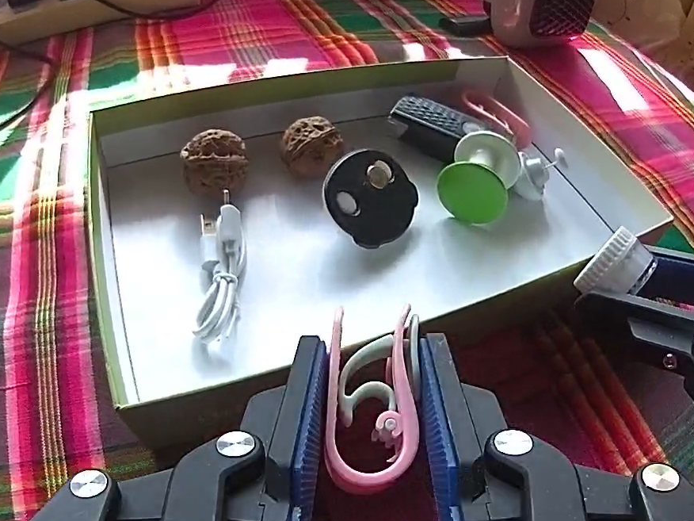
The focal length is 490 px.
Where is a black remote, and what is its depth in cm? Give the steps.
Location: (433, 128)
Opposite edges: (423, 153), (446, 105)
Size in the image = √((446 - 423)² + (153 - 105)²) = 53 px
Actual size ≈ 2.8 cm
Distance from the camera = focal length · actual size / size in the image = 490 · 2.8 / 53 = 25.9 cm
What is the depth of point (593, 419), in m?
0.17
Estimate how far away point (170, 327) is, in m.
0.17
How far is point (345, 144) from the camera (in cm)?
25.3
